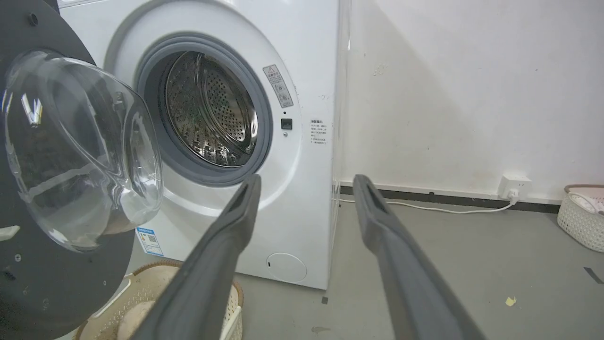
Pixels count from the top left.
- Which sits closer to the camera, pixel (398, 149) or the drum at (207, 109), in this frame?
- the drum at (207, 109)
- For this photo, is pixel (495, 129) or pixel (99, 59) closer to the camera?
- pixel (99, 59)
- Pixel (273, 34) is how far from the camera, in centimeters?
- 37.8 cm
